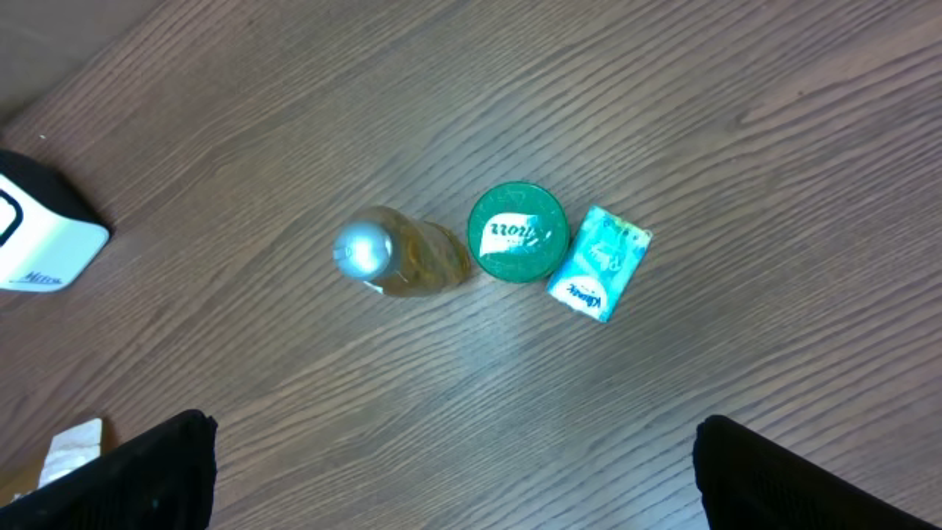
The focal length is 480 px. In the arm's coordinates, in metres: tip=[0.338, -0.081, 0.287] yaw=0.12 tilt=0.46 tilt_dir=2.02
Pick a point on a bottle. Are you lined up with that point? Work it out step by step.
Bottle: at (398, 252)
Spot straight below the gripper: (526, 309)
Offset right in the image ~ -0.057 m
Offset up in the image ~ 0.041 m
Image right, in the arm's axes = (cos(yaw), sin(yaw)) = (cos(0.12), sin(0.12)) = (0.993, 0.120)
Image up, in the arm's axes = (-sin(yaw), cos(yaw)) = (-0.120, 0.993)
Move = offset right * image right + offset up * image up = -0.057 * (0.993, 0.120) + 0.041 * (-0.120, 0.993) = (-0.062, 0.034) m
New position = tip + move = (0.338, -0.081) + (-0.062, 0.034) = (0.276, -0.047) m
Length of the move = sqrt((-0.062)**2 + 0.034**2) = 0.071 m
Lined up (within 0.02 m)? 0.071 >= 0.02, so no
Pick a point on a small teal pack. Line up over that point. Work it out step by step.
Small teal pack: at (590, 278)
Spot straight below the gripper: (526, 309)
Offset right in the image ~ 0.048 m
Offset up in the image ~ 0.027 m
Image right, in the arm's axes = (cos(yaw), sin(yaw)) = (cos(0.12), sin(0.12)) = (0.993, 0.120)
Image up, in the arm's axes = (-sin(yaw), cos(yaw)) = (-0.120, 0.993)
Move = offset right * image right + offset up * image up = 0.048 * (0.993, 0.120) + 0.027 * (-0.120, 0.993) = (0.044, 0.033) m
New position = tip + move = (0.338, -0.081) + (0.044, 0.033) = (0.382, -0.048) m
Length of the move = sqrt(0.044**2 + 0.033**2) = 0.055 m
Already lined up (within 0.02 m)? 0.055 >= 0.02, so no
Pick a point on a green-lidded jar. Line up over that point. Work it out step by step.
Green-lidded jar: at (518, 225)
Spot straight below the gripper: (526, 309)
Offset right in the image ~ -0.002 m
Offset up in the image ~ 0.060 m
Image right, in the arm's axes = (cos(yaw), sin(yaw)) = (cos(0.12), sin(0.12)) = (0.993, 0.120)
Image up, in the arm's axes = (-sin(yaw), cos(yaw)) = (-0.120, 0.993)
Move = offset right * image right + offset up * image up = -0.002 * (0.993, 0.120) + 0.060 * (-0.120, 0.993) = (-0.009, 0.059) m
New position = tip + move = (0.338, -0.081) + (-0.009, 0.059) = (0.329, -0.022) m
Length of the move = sqrt((-0.009)**2 + 0.059**2) = 0.060 m
Already lined up (within 0.02 m)? 0.060 >= 0.02, so no
